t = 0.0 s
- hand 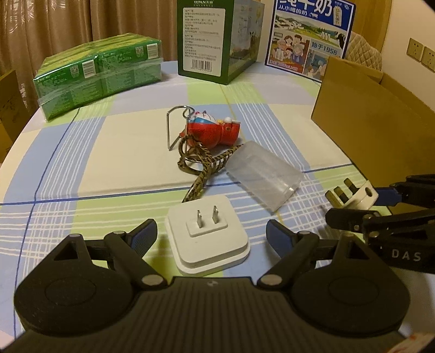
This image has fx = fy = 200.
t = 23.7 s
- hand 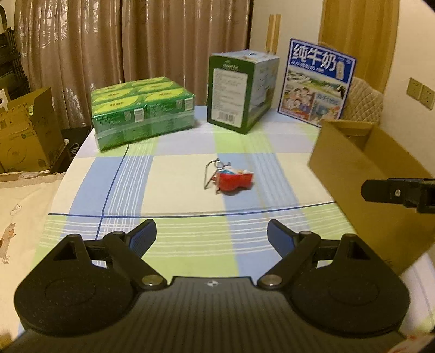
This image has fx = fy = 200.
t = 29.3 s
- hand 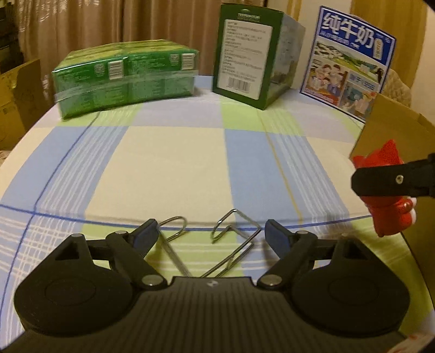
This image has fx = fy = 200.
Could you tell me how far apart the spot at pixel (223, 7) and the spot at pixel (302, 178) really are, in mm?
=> 339
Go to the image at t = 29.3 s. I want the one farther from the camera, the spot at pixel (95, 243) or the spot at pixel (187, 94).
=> spot at pixel (187, 94)
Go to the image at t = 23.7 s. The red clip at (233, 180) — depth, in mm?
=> 357
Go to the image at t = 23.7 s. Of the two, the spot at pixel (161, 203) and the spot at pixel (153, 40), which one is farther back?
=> spot at pixel (153, 40)
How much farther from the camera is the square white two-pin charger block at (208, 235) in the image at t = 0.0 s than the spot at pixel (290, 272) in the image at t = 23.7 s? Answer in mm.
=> 88
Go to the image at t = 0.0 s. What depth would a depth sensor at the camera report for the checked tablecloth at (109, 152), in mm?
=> 246
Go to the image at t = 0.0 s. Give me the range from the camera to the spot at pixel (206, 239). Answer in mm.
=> 149
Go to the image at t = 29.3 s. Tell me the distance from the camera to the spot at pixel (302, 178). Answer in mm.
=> 244
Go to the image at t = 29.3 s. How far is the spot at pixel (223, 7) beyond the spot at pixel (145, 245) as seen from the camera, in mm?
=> 176
